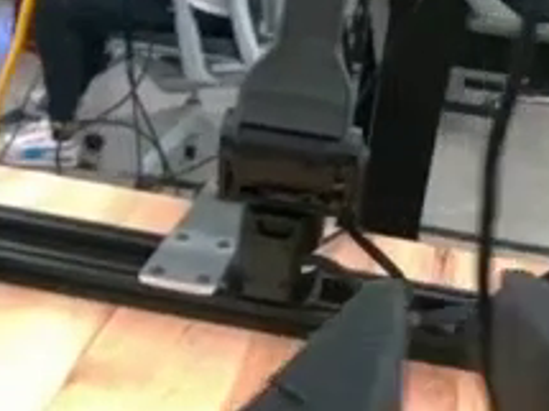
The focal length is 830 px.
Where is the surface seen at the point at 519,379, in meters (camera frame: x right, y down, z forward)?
(0.027, 0.019, 0.088)

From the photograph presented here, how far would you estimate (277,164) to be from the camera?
0.497 m

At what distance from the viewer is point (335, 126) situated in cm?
49.3

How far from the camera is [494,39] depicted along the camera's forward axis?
864 millimetres

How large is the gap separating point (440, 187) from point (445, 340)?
94.33 inches

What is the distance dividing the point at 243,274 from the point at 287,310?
3.6 centimetres

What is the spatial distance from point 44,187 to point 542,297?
0.646 meters

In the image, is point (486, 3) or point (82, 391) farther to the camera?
point (486, 3)

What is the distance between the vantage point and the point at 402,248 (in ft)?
2.230

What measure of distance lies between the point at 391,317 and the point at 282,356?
436 mm

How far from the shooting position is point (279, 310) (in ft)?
1.769

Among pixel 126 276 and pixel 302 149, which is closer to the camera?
pixel 302 149

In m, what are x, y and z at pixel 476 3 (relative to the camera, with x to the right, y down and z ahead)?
(0.229, -0.229, 0.911)

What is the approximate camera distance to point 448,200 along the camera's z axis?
2.777m

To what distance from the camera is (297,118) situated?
0.494 m

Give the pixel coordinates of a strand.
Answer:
[491,167]

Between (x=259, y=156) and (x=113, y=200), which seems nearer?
(x=259, y=156)

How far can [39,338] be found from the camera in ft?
1.683
